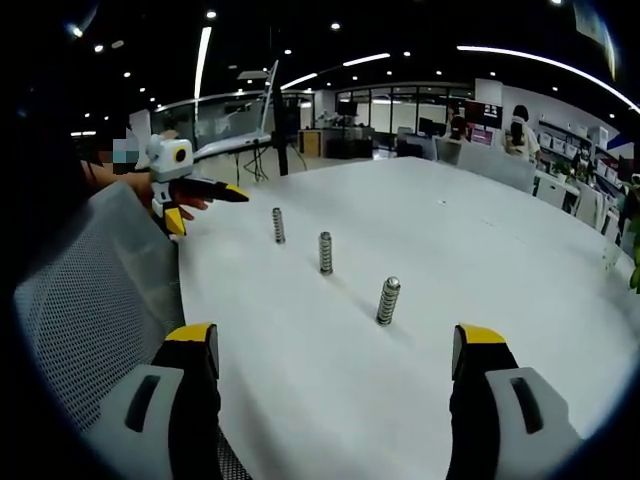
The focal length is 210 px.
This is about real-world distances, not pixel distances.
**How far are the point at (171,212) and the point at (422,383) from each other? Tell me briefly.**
34.4 centimeters or so.

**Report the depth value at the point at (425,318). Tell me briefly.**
Around 20.0 centimeters.

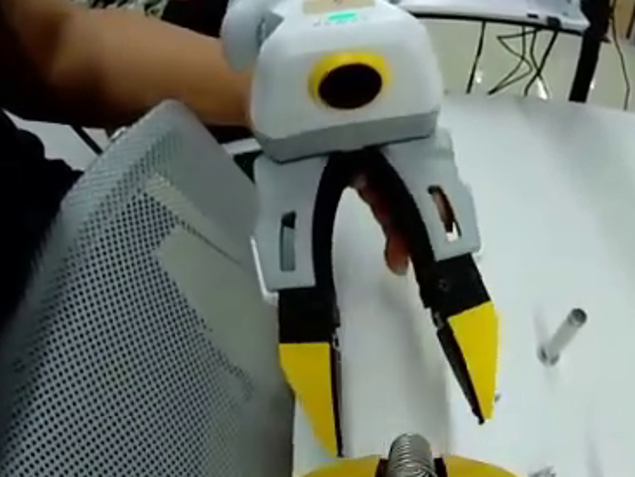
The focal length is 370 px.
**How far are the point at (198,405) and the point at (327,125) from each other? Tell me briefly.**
20.0 centimeters or so.

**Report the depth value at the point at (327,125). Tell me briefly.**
Around 13.4 centimeters.

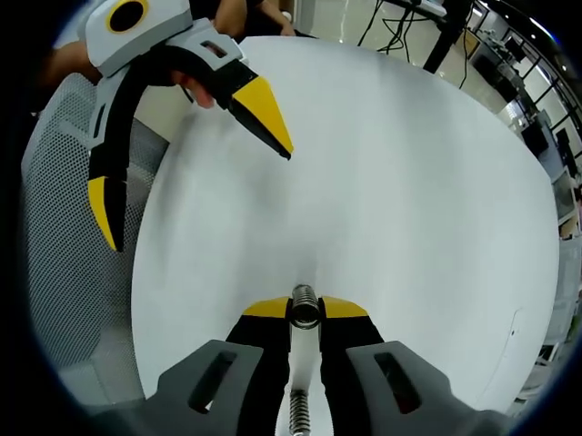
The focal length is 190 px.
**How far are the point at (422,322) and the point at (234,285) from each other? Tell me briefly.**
17.9 centimeters or so.

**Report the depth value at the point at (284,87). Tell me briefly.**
Around 20.1 centimeters.

